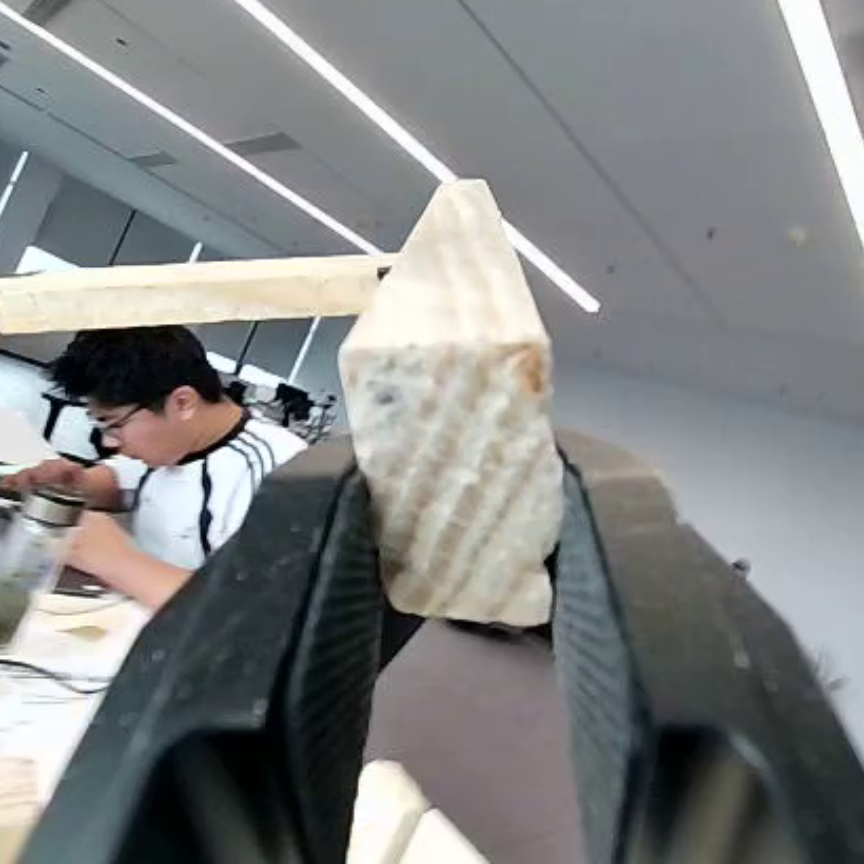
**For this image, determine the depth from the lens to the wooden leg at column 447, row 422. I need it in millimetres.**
78

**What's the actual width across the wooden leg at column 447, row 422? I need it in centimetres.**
2.5

